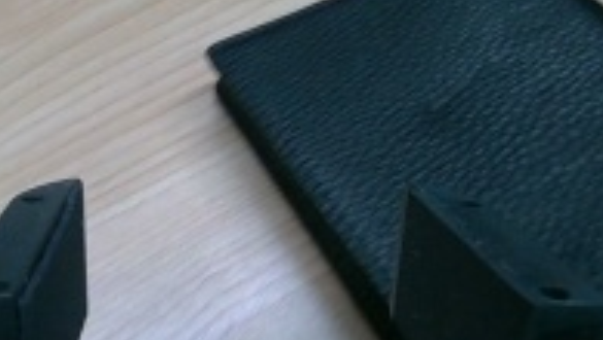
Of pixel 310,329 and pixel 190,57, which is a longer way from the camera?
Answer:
pixel 190,57
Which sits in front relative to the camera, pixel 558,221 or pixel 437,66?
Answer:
pixel 558,221
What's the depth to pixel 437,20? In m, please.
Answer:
0.184 m
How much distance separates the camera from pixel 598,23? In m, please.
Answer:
0.184 m
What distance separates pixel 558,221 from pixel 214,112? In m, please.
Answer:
0.086 m
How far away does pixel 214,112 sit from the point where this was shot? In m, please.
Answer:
0.181 m
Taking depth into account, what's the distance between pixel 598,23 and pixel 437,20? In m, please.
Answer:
0.038 m
